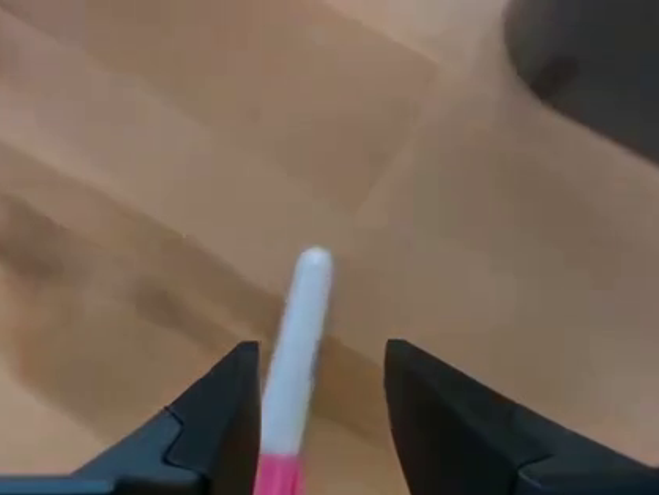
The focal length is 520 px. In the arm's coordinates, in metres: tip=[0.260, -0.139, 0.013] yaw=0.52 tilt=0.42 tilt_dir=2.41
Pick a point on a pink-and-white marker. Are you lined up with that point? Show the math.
Pink-and-white marker: pixel (295, 363)
Going straight down, the gripper lands at: (338, 355)
Offset right in the picture ≈ -0.010 m
Offset up in the picture ≈ -0.002 m
Picture right, in the arm's axes = (cos(yaw), sin(yaw)) = (cos(0.52), sin(0.52)) = (0.868, 0.497)
Picture up, in the arm's axes = (-sin(yaw), cos(yaw)) = (-0.497, 0.868)
Move = offset right * picture right + offset up * picture up = -0.010 * (0.868, 0.497) + (-0.002) * (-0.497, 0.868) = (-0.008, -0.007) m
New position = tip + move = (0.260, -0.139) + (-0.008, -0.007) = (0.252, -0.146) m
Length of the move = sqrt((-0.008)^2 + (-0.007)^2) = 0.011 m
Lined up (within 0.02 m)? 0.011 < 0.02, so yes
